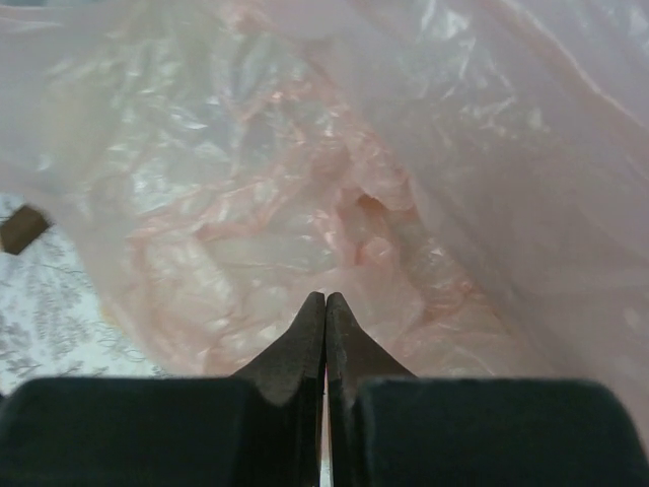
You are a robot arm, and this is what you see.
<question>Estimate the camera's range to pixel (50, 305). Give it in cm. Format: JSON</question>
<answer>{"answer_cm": 37.1}</answer>
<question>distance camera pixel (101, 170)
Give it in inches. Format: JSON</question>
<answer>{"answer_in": 14.7}</answer>
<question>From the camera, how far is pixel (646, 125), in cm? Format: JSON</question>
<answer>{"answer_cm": 25.0}</answer>
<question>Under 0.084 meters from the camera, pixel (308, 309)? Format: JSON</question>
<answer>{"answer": false}</answer>
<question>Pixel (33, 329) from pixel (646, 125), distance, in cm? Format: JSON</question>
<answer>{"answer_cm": 47.0}</answer>
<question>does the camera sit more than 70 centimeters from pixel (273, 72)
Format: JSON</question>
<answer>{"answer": false}</answer>
